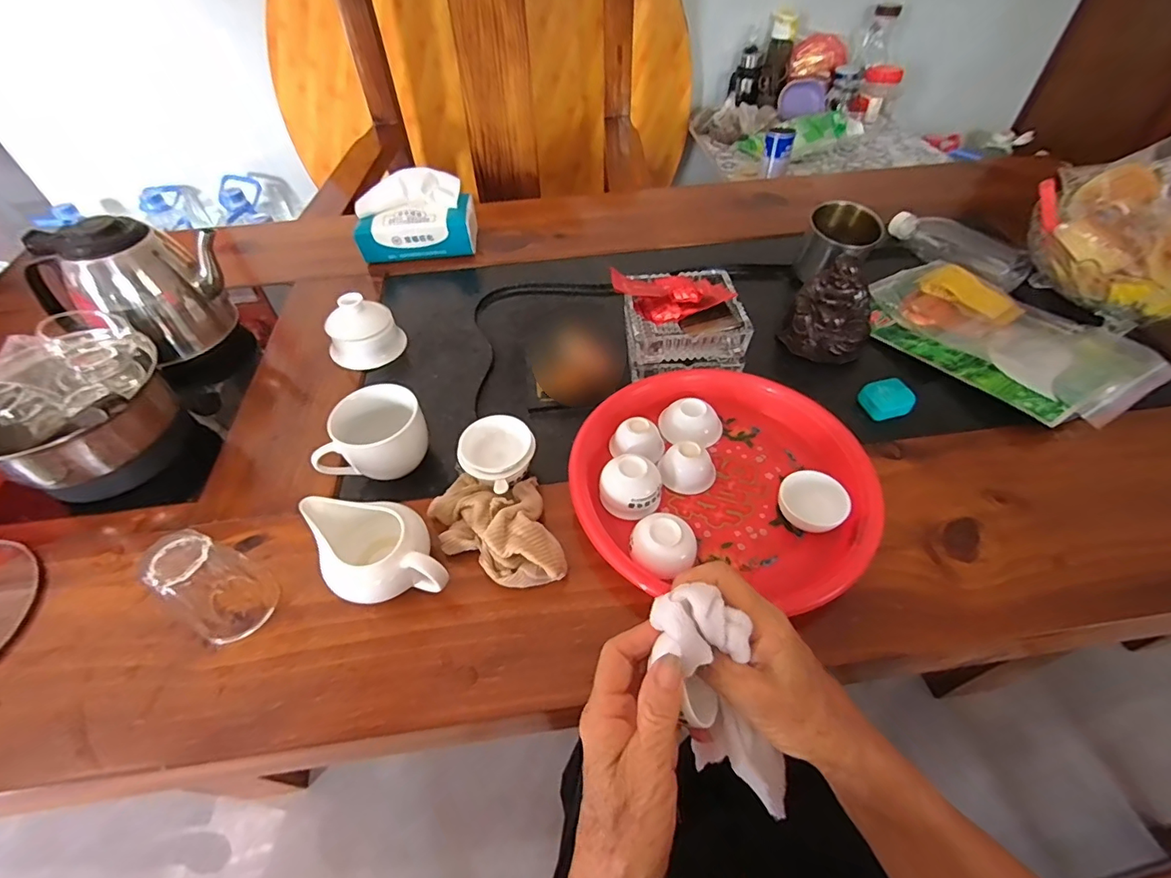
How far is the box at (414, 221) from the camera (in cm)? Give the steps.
Edge pixels: (356, 215), (475, 215)
Actual span ≈ 16.9 cm
Span in pixels = 475 - 356 = 119 px
Focal length ≈ 510 px
Depth = focal length · actual span / span in pixels = 510 · 16.9 / 119 = 72.4 cm
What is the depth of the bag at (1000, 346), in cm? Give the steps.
Edge pixels: (868, 287), (1137, 403)
Actual span ≈ 32.3 cm
Span in pixels = √((1137 - 868)² + (403 - 287)²) = 293 px
Depth = focal length · actual span / span in pixels = 510 · 32.3 / 293 = 56.2 cm
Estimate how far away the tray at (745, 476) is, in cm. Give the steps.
Edge pixels: (569, 492), (881, 492)
Actual span ≈ 27.8 cm
Span in pixels = 881 - 569 = 312 px
Depth = focal length · actual span / span in pixels = 510 · 27.8 / 312 = 45.4 cm
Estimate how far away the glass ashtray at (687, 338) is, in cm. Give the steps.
Edge pixels: (624, 325), (753, 325)
Actual span ≈ 14.2 cm
Span in pixels = 753 - 624 = 129 px
Depth = focal length · actual span / span in pixels = 510 · 14.2 / 129 = 56.1 cm
